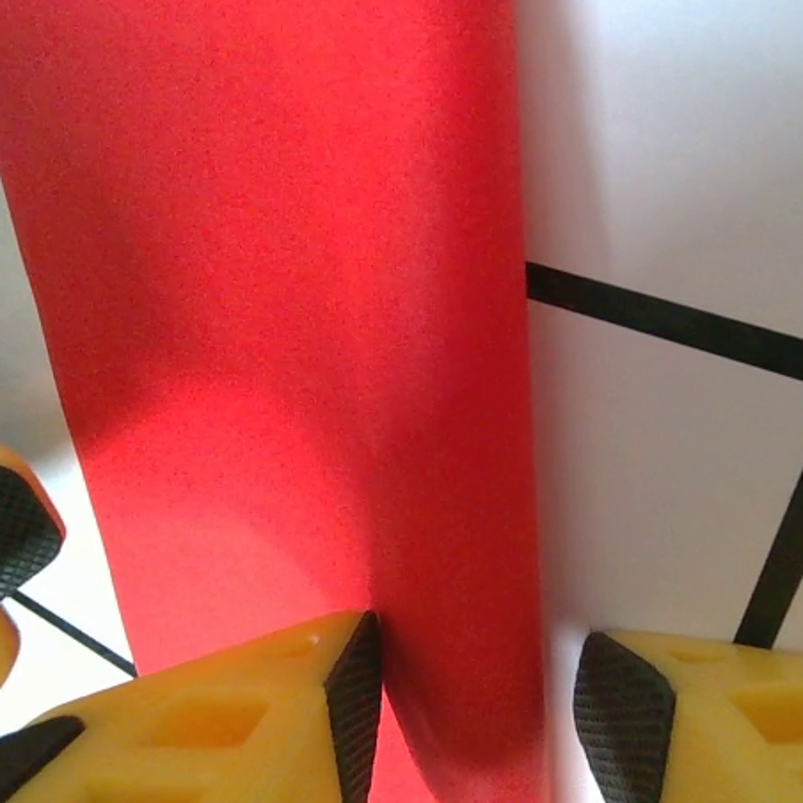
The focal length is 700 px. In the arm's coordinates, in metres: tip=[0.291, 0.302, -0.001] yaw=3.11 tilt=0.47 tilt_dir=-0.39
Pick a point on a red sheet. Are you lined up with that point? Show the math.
Red sheet: at (256, 150)
Going straight down, the gripper lands at: (501, 643)
Error right in the image: about -0.025 m
Error up in the image: about 0.062 m
Image right, in the arm's axes = (cos(yaw), sin(yaw)) = (cos(3.11), sin(3.11)) = (-1.000, 0.032)
Image up, in the arm's axes = (-sin(yaw), cos(yaw)) = (-0.032, -1.000)
Move = error right * image right + error up * image up = -0.025 * (-1.000, 0.032) + 0.062 * (-0.032, -1.000) = (0.023, -0.063) m
Goal = tip + move = (0.291, 0.302) + (0.023, -0.063) = (0.314, 0.239) m
Distance to move = sqrt(0.023^2 + (-0.063)^2) = 0.067 m
Lined up (within 0.02 m)? 0.067 >= 0.02, so no
